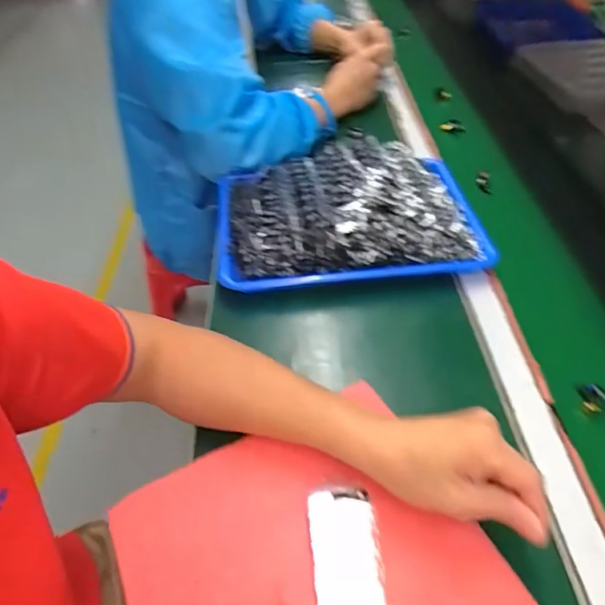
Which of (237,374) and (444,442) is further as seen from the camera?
(237,374)

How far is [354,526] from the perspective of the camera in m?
0.362

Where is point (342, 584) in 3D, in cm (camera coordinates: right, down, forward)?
(2.9, 20.4, 34.1)

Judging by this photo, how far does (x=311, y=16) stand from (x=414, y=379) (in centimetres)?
90.8

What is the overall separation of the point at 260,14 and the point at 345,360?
0.885 m

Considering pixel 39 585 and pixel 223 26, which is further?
pixel 223 26

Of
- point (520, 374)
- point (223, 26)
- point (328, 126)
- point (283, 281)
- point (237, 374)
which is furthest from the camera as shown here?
point (328, 126)

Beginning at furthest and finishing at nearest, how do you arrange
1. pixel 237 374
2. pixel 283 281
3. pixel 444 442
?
1. pixel 283 281
2. pixel 237 374
3. pixel 444 442

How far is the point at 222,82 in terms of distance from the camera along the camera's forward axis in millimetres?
662

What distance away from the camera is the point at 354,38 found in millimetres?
992

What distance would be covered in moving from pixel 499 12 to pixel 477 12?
6.7cm

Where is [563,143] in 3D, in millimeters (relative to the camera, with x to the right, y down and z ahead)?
(891, -541, 1654)

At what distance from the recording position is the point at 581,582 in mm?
359

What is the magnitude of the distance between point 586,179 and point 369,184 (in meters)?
1.459

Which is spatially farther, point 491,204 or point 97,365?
point 491,204

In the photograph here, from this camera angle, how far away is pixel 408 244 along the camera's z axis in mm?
572

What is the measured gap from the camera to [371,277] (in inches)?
22.29

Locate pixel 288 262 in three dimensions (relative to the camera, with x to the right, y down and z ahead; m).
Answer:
(-0.018, -0.048, 0.575)

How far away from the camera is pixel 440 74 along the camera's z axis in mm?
1046

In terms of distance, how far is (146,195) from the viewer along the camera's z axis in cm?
96.7

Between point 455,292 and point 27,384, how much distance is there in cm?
44.5

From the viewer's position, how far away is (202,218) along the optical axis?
36.65 inches

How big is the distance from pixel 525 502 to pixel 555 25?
4.802ft
